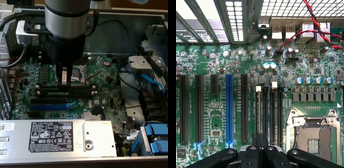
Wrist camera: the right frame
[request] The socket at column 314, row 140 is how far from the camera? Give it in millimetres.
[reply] Approximately 197 mm
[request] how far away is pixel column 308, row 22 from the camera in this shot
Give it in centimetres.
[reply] Approximately 17.4 cm
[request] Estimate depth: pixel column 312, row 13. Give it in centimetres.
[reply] Approximately 8.7 cm
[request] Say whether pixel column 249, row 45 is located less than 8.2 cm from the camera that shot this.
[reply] No
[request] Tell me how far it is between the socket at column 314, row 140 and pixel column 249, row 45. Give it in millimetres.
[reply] Approximately 161 mm
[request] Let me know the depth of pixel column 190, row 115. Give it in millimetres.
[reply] Approximately 181 mm
